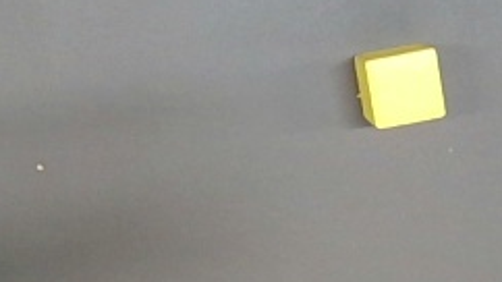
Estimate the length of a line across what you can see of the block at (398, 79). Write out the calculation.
Actual span: about 5.4 cm
Endpoints: (393, 47), (406, 125)
Span in the image = sqrt((406 - 393)^2 + (125 - 47)^2) = 79 px
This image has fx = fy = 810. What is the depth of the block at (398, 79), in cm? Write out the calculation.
Distance from the camera = focal length * actual span / span in the image = 810 * 5.4 / 79 = 55.4 cm
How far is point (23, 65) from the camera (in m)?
0.59
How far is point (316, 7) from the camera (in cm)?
58.6
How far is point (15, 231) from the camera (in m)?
0.61
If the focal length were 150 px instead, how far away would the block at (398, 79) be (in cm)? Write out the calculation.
Distance from the camera = focal length * actual span / span in the image = 150 * 5.4 / 79 = 10.3 cm
